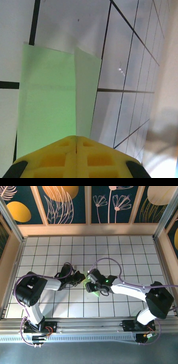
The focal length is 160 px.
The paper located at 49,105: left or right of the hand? Left
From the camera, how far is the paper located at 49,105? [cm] Roughly 11.5 cm
